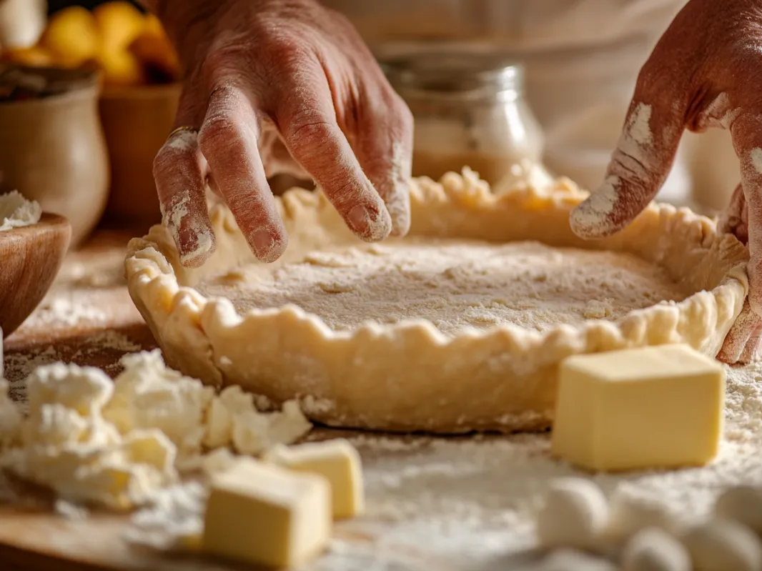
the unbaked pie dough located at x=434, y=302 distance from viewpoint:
0.609m
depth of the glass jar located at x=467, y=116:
0.797m
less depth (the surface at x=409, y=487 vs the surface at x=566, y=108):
the surface at x=409, y=487
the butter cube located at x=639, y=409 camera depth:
0.500m
